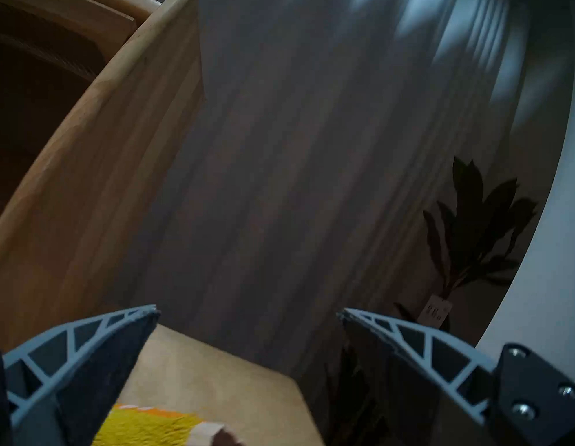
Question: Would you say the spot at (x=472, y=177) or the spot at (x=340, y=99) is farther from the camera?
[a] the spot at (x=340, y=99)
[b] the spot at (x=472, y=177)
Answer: [a] the spot at (x=340, y=99)

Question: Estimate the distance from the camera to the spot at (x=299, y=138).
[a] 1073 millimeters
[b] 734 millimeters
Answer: [a] 1073 millimeters

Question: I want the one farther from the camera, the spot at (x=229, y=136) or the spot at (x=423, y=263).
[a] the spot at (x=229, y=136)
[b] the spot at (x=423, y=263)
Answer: [b] the spot at (x=423, y=263)

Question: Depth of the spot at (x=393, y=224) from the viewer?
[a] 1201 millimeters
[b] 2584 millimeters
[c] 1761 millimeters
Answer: [a] 1201 millimeters

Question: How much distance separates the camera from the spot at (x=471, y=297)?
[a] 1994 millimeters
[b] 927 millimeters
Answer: [b] 927 millimeters

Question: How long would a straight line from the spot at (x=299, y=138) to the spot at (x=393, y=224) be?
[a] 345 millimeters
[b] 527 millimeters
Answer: [b] 527 millimeters

